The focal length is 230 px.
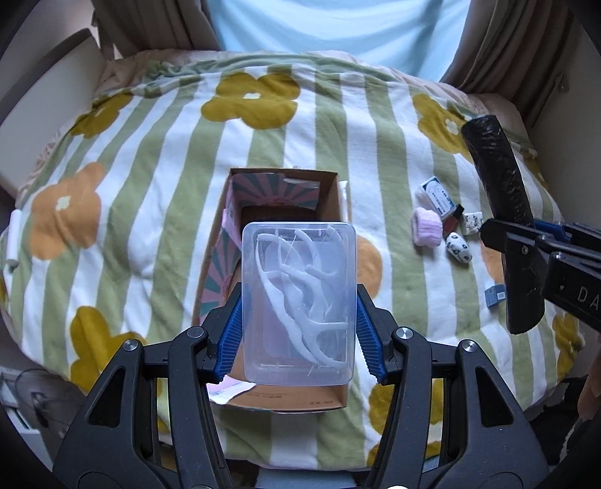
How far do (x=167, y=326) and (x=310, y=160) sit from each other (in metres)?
0.389

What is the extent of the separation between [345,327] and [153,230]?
363 millimetres

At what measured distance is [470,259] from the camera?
1.214 feet

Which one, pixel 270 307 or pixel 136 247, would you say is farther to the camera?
pixel 136 247

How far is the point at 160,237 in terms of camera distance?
0.335 meters

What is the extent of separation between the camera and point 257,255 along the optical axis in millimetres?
104

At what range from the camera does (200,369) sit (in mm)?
63

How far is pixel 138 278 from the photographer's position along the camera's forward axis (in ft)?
1.000

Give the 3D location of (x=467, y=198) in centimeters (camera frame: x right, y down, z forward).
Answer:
(40.9, -11.5, 44.0)

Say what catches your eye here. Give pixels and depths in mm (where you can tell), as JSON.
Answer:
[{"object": "cardboard box", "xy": [327, 188]}, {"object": "floss-pick box", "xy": [299, 301], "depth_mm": 101}]

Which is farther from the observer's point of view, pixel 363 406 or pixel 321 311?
pixel 363 406

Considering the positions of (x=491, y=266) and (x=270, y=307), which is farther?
(x=491, y=266)

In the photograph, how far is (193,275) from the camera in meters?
0.325

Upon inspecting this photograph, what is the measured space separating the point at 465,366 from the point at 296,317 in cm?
7.4

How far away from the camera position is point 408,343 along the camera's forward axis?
0.070 metres

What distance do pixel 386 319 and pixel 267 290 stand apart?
0.174ft

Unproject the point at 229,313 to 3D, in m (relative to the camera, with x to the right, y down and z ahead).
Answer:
(-0.029, 0.028, 0.091)

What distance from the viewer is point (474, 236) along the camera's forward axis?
1.341 ft
